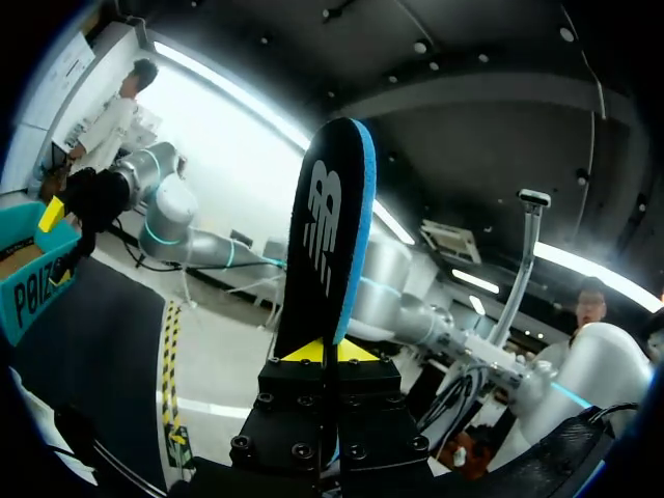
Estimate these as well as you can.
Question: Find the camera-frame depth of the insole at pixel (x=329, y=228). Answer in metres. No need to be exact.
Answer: 0.1 metres.

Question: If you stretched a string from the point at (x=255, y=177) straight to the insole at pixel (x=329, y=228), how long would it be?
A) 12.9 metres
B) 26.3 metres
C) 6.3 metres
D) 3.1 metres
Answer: D

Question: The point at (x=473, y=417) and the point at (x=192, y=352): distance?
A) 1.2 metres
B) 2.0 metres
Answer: B

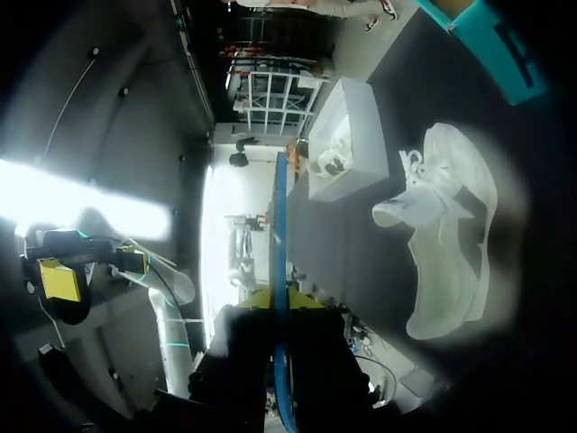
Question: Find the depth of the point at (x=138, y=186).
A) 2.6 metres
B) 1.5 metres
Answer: A

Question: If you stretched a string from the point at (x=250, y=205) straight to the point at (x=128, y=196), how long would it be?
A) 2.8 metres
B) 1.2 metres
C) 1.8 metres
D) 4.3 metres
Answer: A

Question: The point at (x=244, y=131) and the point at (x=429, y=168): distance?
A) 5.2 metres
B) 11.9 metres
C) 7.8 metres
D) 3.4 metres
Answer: A

